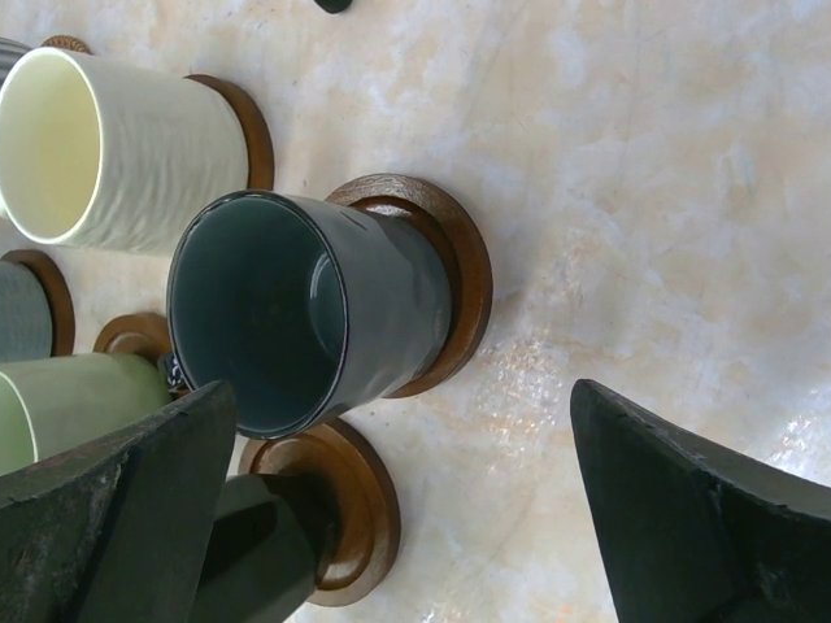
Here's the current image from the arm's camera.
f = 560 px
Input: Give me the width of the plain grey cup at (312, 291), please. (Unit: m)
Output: 0.114
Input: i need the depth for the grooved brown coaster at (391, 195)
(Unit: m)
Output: 0.268
